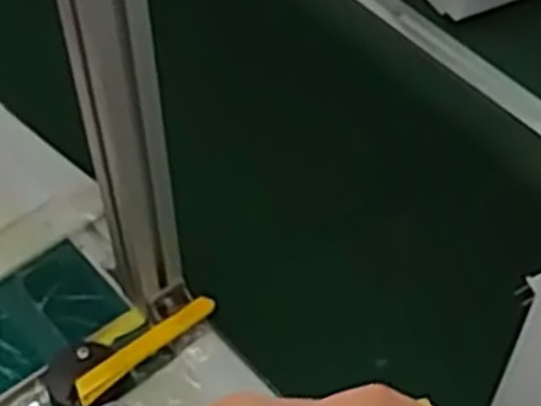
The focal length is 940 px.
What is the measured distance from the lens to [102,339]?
0.809 m

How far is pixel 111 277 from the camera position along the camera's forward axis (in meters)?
0.864

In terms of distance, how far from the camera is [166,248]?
0.774 meters

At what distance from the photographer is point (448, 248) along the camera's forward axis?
0.935 m

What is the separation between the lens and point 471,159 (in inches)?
35.87

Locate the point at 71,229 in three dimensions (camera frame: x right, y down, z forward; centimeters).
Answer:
(-18.1, 2.4, 88.5)

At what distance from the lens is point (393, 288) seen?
94.7 centimetres

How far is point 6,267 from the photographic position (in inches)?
33.94

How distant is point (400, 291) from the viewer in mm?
946

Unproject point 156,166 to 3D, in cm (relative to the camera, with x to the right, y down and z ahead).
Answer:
(-8.4, -2.7, 70.8)

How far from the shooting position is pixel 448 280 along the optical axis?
3.096 feet
